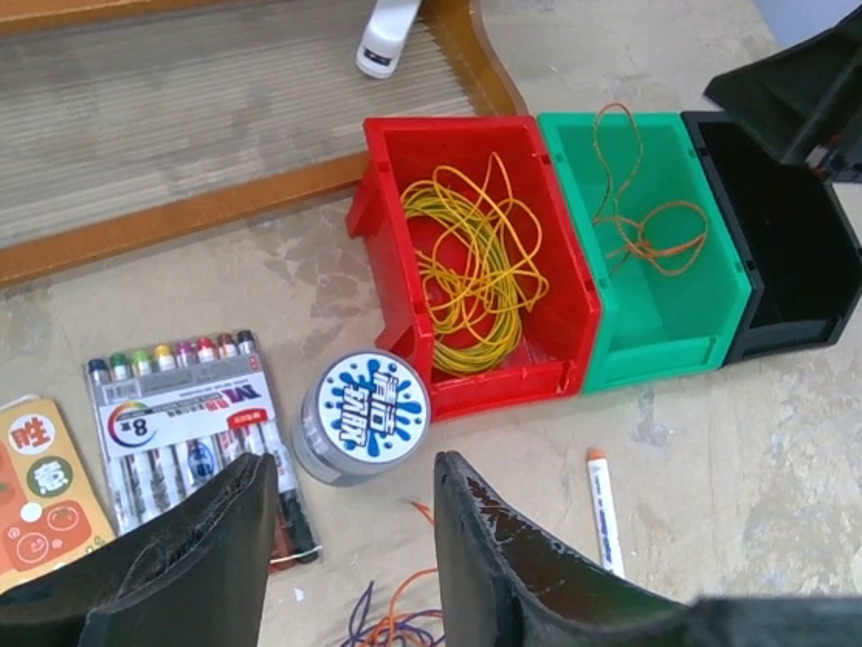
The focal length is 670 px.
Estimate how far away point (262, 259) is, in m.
0.433
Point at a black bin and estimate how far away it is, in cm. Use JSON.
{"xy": [796, 239], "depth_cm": 52.2}
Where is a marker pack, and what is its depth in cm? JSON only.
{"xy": [179, 393], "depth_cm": 37.7}
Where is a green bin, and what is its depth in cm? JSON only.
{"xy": [672, 312], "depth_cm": 49.7}
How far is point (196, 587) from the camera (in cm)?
8.3
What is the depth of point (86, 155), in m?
0.421
